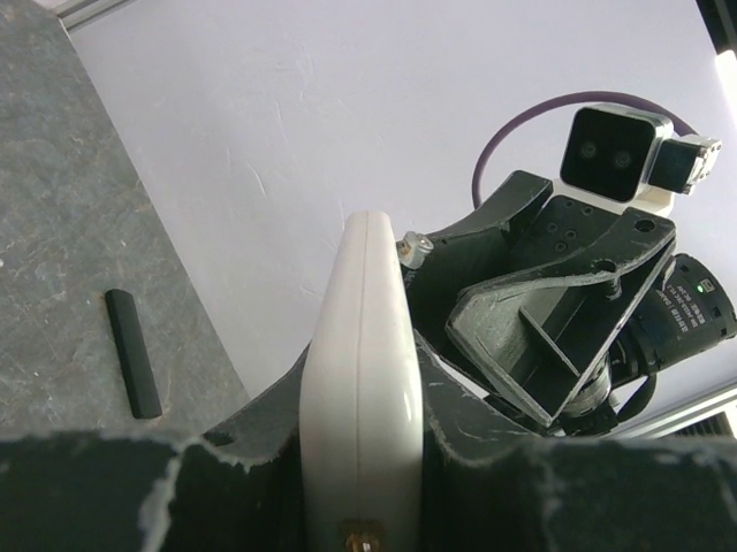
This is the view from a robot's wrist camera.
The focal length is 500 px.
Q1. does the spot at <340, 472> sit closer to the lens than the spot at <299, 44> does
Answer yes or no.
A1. yes

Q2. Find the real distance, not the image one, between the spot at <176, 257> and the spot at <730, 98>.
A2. approx. 0.937 metres

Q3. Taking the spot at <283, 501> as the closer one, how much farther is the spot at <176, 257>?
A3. approx. 0.727 metres

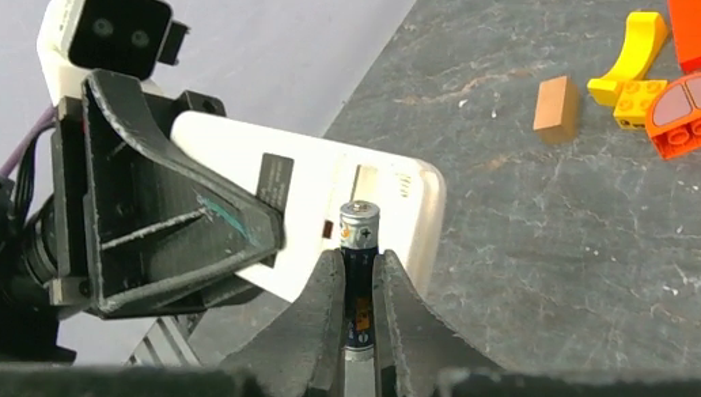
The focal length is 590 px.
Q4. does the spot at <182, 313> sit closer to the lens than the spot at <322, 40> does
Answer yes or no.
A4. yes

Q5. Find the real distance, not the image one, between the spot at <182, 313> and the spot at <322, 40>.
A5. approx. 0.590 metres

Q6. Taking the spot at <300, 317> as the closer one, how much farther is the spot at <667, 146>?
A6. approx. 0.304 metres

